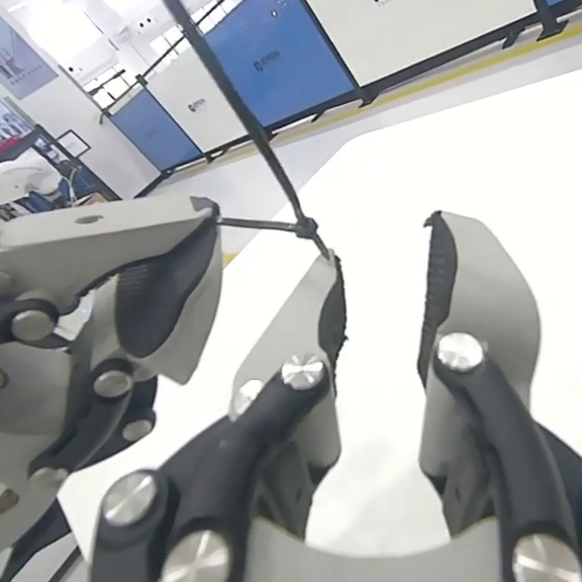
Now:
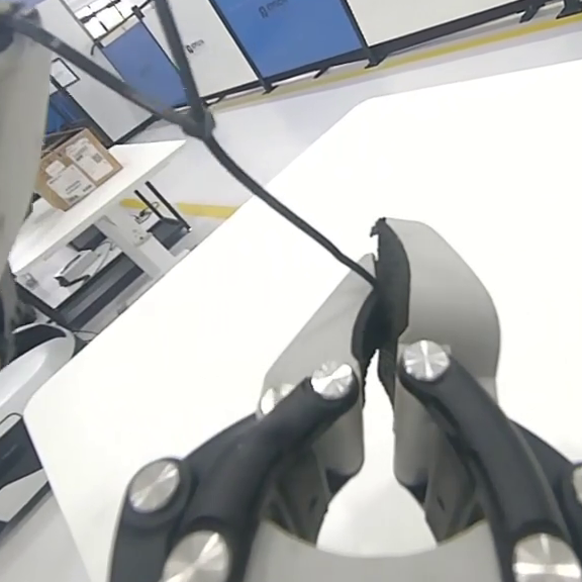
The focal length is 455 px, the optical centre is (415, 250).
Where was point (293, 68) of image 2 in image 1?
[290, 115]
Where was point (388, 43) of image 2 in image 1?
[379, 82]
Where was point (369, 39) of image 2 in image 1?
[360, 80]
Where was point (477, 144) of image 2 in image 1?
[454, 165]
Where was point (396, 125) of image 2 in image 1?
[381, 156]
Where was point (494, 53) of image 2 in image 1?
[481, 79]
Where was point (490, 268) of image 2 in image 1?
hidden
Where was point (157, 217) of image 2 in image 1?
hidden
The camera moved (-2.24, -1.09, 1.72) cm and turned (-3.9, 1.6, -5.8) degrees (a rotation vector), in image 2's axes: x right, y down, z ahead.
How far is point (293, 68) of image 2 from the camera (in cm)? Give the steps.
In image 1: (290, 115)
Lens distortion: small
Corrected for the turn = (290, 115) rotated by (3.9, -1.6, 5.8) degrees = (289, 66)
Shift in x = 289 - 293 = -4 px, too small to triangulate
Depth ~ 301.1 cm
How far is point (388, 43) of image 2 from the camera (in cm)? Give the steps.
In image 1: (379, 82)
Lens distortion: small
Corrected for the turn = (379, 82) rotated by (3.9, -1.6, 5.8) degrees = (384, 42)
Shift in x = 384 - 388 = -4 px, too small to triangulate
Depth ~ 248.1 cm
